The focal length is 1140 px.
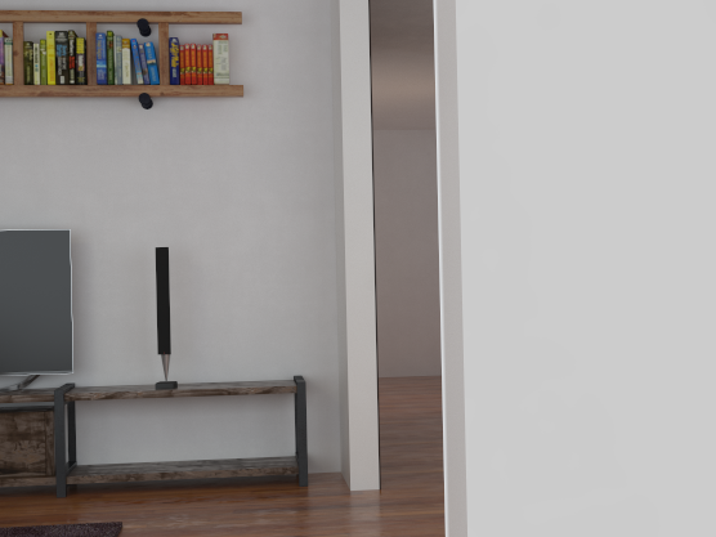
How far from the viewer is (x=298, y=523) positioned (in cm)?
468

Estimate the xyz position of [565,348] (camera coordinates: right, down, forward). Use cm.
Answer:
(17, 7, 94)

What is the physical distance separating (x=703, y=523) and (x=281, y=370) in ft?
16.4

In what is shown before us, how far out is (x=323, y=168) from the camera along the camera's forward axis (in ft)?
19.4

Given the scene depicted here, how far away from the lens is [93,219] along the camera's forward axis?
5805mm

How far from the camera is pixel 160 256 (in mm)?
5570

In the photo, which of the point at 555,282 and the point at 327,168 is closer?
the point at 555,282

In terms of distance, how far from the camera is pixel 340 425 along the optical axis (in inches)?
231

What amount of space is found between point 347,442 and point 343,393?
27cm

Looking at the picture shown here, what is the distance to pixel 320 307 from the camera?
5.91 m

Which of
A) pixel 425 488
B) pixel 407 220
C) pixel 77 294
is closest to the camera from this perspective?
pixel 425 488

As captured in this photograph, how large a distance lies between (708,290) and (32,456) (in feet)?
16.3

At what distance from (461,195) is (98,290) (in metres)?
5.06

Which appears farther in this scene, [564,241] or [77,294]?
[77,294]

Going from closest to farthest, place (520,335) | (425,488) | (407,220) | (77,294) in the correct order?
1. (520,335)
2. (425,488)
3. (77,294)
4. (407,220)

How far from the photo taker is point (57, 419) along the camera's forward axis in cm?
540

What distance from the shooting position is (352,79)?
5.40 meters

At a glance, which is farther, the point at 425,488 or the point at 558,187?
the point at 425,488

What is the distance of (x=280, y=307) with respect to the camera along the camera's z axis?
5.89 m

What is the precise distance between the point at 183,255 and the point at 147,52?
3.37 feet

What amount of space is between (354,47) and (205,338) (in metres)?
1.66

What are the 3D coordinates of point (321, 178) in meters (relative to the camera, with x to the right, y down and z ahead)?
(-0.19, -0.47, 5.92)

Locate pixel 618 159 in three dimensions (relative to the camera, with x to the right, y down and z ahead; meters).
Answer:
(0.22, -0.09, 0.95)
